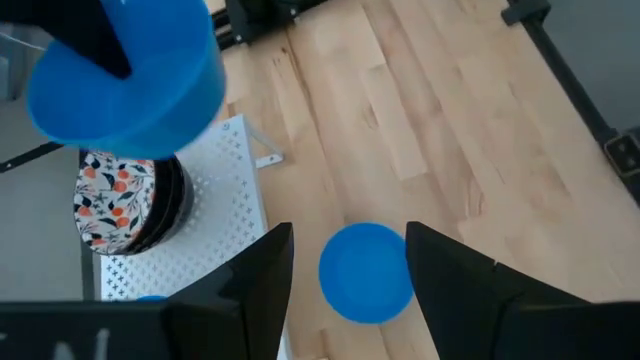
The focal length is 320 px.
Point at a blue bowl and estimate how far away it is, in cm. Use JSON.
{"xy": [365, 280], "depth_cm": 43.3}
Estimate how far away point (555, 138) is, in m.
0.419
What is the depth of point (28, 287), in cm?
171.1
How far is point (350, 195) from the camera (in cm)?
47.3
